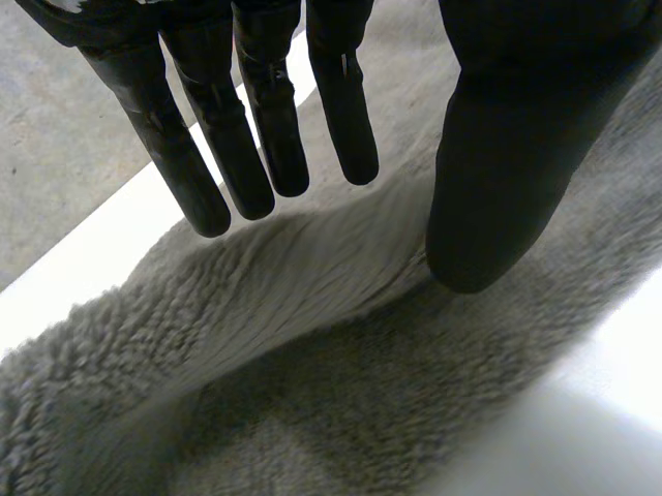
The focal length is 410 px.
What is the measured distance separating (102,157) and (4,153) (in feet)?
0.363

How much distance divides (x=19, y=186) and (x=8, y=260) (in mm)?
102

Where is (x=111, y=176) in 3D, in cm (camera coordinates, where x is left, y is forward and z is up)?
(32.3, 59.0, 11.0)

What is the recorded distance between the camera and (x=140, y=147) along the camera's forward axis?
605 millimetres

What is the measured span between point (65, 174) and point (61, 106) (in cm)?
8.9

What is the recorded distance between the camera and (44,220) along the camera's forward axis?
1.821ft

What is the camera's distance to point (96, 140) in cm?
57.0

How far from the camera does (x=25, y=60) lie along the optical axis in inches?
19.94

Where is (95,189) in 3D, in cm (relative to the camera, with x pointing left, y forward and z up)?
(34.2, 58.3, 9.0)

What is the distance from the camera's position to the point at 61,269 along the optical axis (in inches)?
18.95

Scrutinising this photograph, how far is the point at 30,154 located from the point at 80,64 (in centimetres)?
13.7

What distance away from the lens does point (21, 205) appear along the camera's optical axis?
21.10 inches

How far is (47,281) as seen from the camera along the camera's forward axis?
0.474 meters

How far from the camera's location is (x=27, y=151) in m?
0.527

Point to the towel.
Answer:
(311,342)
